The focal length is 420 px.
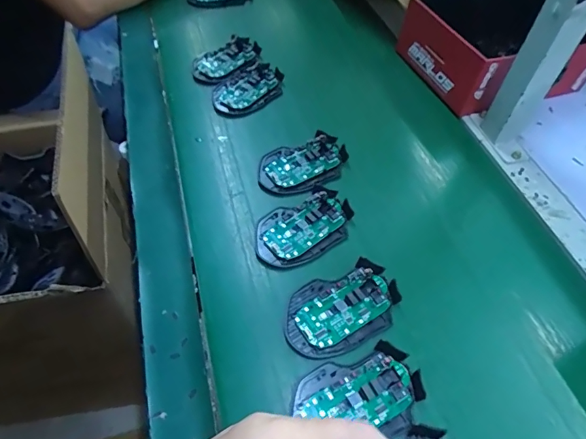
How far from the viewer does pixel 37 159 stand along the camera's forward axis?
0.751m

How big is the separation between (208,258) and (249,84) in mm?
281

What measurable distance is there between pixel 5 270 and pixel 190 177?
34.7cm

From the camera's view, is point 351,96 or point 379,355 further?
point 351,96

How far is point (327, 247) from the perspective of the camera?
17.41 inches

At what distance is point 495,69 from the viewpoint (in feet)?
1.771

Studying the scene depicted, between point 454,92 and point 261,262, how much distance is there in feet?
1.249

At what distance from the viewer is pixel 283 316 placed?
0.390m

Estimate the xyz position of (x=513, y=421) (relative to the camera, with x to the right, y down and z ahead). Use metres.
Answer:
(0.181, 0.166, 0.340)

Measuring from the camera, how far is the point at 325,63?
66.9cm

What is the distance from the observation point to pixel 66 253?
62.8cm

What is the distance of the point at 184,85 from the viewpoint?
2.001 feet

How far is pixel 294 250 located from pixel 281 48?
392 millimetres

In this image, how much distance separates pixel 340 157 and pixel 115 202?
1.372 ft

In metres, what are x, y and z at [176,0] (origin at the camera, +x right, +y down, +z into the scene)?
(-0.210, -0.394, 0.747)

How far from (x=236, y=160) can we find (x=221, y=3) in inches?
15.57

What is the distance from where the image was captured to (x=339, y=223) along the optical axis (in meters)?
0.457

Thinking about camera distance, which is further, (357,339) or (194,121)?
(194,121)

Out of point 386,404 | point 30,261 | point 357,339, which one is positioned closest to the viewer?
point 386,404

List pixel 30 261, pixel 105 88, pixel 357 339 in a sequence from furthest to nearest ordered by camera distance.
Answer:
pixel 105 88 → pixel 30 261 → pixel 357 339

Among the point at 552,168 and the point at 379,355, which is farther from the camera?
the point at 552,168

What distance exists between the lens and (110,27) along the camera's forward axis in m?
0.853

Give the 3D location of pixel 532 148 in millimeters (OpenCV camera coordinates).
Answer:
(324, -96, 562)
